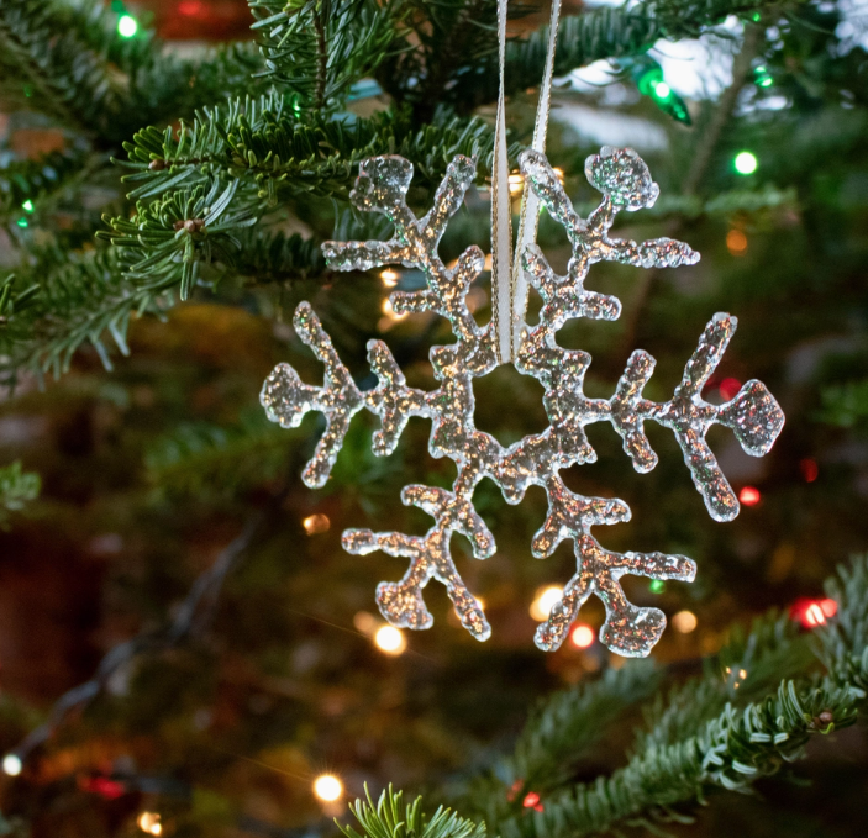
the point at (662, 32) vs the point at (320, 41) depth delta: 0.029 m.
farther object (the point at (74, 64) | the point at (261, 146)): The point at (74, 64).
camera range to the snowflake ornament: 0.186 m.
